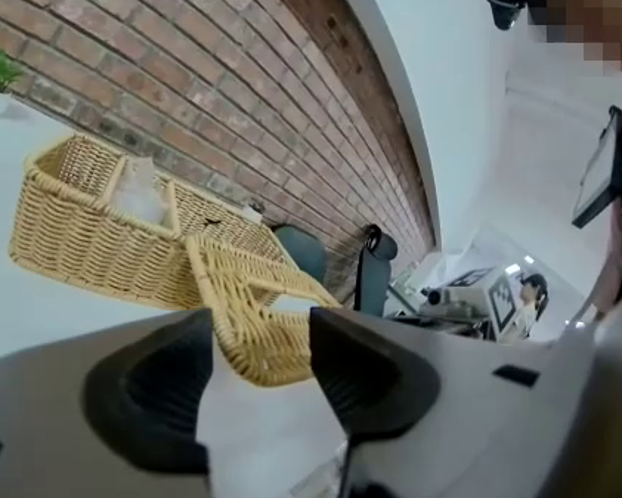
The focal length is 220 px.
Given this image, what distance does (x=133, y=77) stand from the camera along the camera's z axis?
269 millimetres

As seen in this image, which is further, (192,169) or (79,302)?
(192,169)

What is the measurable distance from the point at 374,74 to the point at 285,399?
0.921 meters

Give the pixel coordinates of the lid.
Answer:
(247,328)

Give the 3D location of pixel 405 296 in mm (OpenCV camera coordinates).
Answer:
(782, 400, 1882)

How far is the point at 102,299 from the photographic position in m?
0.147

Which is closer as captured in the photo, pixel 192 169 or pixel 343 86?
pixel 192 169

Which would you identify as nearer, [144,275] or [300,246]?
[144,275]

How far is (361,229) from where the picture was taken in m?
1.290

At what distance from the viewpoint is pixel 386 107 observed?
79.7 centimetres

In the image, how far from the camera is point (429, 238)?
260.1cm

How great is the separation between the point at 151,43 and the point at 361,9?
1.778 ft

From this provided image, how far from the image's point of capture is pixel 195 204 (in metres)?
0.265

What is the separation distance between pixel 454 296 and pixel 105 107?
2.197ft

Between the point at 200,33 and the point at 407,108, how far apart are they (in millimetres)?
771

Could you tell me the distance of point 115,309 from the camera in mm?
154

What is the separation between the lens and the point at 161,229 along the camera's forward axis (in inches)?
5.91

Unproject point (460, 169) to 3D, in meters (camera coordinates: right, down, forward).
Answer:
(1.092, -0.515, 1.455)
